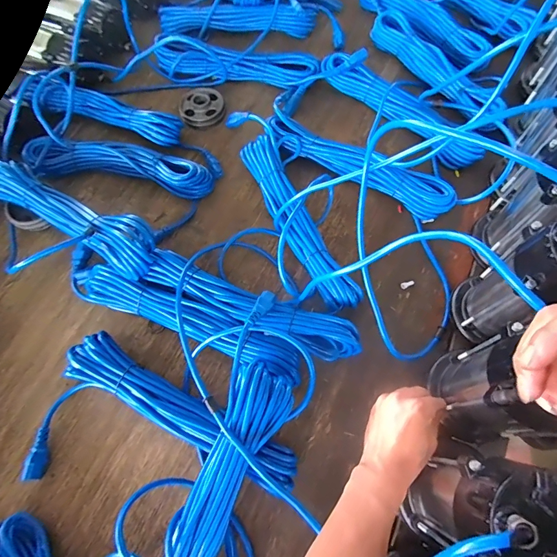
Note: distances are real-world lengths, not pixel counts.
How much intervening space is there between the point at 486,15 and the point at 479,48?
141 millimetres

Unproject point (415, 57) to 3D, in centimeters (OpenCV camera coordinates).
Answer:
(28.0, -45.1, 74.4)

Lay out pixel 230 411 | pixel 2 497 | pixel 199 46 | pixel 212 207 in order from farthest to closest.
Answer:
pixel 199 46 → pixel 212 207 → pixel 2 497 → pixel 230 411

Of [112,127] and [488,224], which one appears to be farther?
[112,127]

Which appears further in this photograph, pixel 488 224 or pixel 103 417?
pixel 488 224

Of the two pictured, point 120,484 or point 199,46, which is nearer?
point 120,484

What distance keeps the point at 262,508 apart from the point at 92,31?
3.085 ft

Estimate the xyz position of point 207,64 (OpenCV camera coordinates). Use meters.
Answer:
(-0.150, -0.449, 0.767)

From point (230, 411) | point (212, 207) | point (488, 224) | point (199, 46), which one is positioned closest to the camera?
point (230, 411)

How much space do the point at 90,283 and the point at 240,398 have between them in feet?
0.995

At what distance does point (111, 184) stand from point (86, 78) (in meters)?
0.269

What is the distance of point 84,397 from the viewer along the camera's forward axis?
544 mm

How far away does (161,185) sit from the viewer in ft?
2.133

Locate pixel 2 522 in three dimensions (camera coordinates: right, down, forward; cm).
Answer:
(-34.3, 30.3, 45.3)

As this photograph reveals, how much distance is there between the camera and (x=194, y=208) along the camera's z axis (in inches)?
25.74

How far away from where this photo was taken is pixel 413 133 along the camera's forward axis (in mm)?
701

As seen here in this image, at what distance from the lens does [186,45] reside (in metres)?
0.752

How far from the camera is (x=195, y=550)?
394 millimetres

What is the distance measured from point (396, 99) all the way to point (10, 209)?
28.80 inches

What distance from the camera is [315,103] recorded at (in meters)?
0.750

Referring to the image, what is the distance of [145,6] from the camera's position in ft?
2.740

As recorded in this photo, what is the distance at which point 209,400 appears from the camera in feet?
1.437

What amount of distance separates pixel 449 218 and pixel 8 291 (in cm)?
76.9
